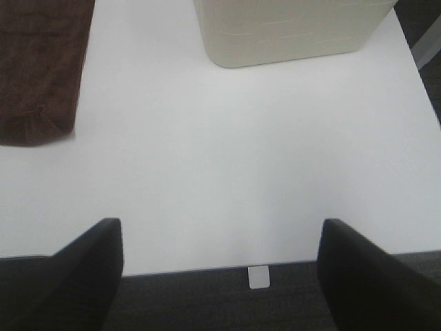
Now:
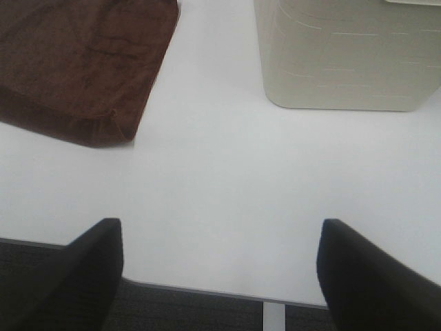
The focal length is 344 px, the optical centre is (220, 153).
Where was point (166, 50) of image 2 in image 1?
[91, 20]
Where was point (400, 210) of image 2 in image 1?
[355, 157]
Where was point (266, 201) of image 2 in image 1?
[223, 171]
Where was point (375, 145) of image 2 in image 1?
[325, 92]
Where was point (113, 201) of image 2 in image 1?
[64, 202]
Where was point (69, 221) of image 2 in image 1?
[22, 231]
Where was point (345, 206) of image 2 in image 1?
[302, 162]
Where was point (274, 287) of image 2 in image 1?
[242, 256]
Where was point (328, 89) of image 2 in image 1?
[270, 42]
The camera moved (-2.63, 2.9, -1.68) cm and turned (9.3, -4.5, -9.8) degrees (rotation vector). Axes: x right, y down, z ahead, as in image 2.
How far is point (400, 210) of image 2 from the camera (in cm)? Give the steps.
In image 1: (355, 157)
Lens distortion: small
With the camera's turn undone = (355, 157) rotated by (-9.3, 4.5, 9.8) degrees = (383, 241)
Disparity in y = 241 - 210 = 31 px
Pixels from centre = 241 - 153 = 88 px
Depth = (focal length × move down - pixels from centre × move ahead) / disparity = (344 × 2.9 - 88 × (-1.68)) / 31 = (997.6 - (-147.84)) / 31 = 1145.44 / 31 = 36.9 cm
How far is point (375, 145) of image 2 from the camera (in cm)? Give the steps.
In image 1: (325, 92)
Lens distortion: small
With the camera's turn undone = (325, 92) rotated by (-9.3, 4.5, 9.8) degrees = (358, 169)
Disparity in y = 169 - 145 = 24 px
Pixels from centre = 169 - 153 = 16 px
Depth = (focal length × move down - pixels from centre × move ahead) / disparity = (344 × 2.9 - 16 × (-1.68)) / 24 = (997.6 - (-26.88)) / 24 = 1024.48 / 24 = 42.7 cm
